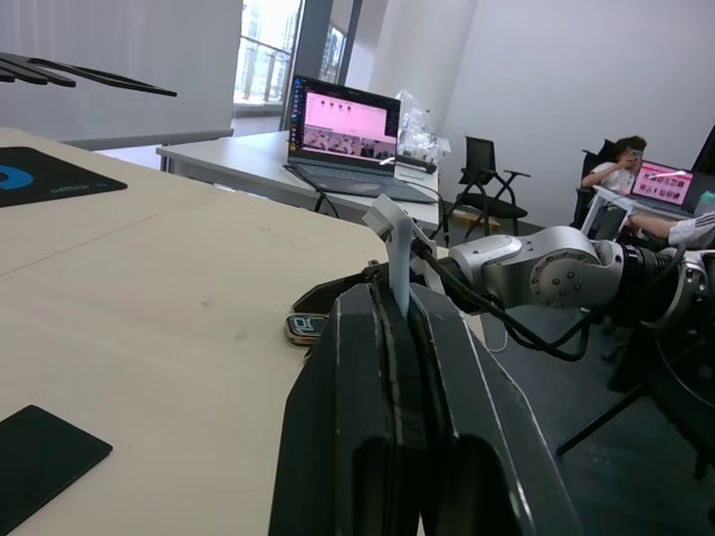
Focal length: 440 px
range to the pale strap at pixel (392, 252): 0.084 meters
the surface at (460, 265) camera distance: 0.339 meters
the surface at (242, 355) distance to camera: 0.307 meters
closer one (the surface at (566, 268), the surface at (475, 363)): The surface at (475, 363)
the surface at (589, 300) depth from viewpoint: 0.327 meters
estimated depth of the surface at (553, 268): 0.323 meters
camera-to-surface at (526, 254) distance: 0.333 meters
